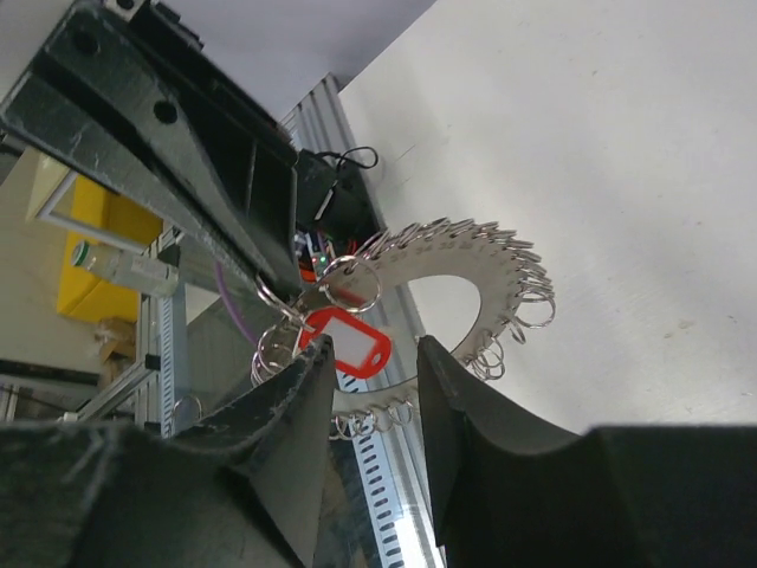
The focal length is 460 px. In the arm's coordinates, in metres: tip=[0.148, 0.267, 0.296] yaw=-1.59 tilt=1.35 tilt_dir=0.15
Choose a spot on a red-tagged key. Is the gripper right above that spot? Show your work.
Red-tagged key: at (361, 346)
Spot straight below the gripper: (599, 425)
Offset right in the picture ≈ -0.021 m
Offset up in the picture ≈ 0.007 m
Picture right, in the arm's axes = (cos(yaw), sin(yaw)) = (cos(-1.59), sin(-1.59)) = (-0.019, -1.000)
Picture up, in the arm's axes = (-sin(yaw), cos(yaw)) = (1.000, -0.019)
Move = offset right * picture right + offset up * picture up = -0.021 * (-0.019, -1.000) + 0.007 * (1.000, -0.019) = (0.007, 0.021) m
New position = tip + move = (0.148, 0.267) + (0.007, 0.021) = (0.155, 0.288) m
Length of the move = sqrt(0.007^2 + 0.021^2) = 0.022 m
Lined up (within 0.02 m)? 0.022 >= 0.02, so no
